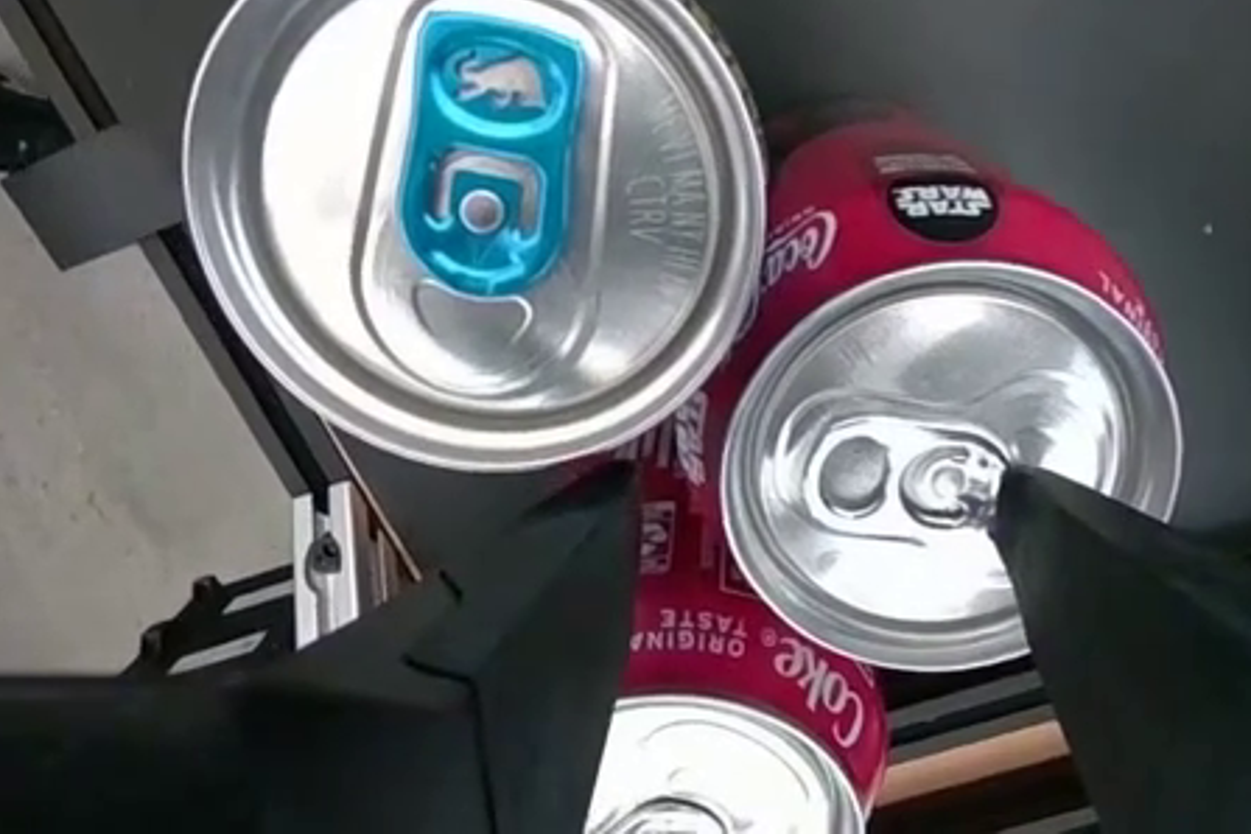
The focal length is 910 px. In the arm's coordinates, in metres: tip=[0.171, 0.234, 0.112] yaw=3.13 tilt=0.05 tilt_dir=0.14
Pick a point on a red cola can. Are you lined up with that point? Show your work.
Red cola can: at (745, 745)
Spot straight below the gripper: (828, 492)
Gap right in the picture ≈ -0.010 m
Gap up in the picture ≈ -0.041 m
Picture right, in the arm's axes = (cos(yaw), sin(yaw)) = (cos(3.13), sin(3.13)) = (-1.000, 0.012)
Picture up, in the arm's axes = (-sin(yaw), cos(yaw)) = (-0.012, -1.000)
Move = gap right × picture right + gap up × picture up = -0.010 × (-1.000, 0.012) + (-0.041) × (-0.012, -1.000) = (0.010, 0.041) m
Goal = tip + move = (0.171, 0.234) + (0.010, 0.041) = (0.181, 0.275) m
Length of the move = √(0.010² + 0.041²) = 0.042 m
Lined up (within 0.02 m)? 0.042 ≥ 0.02, so no
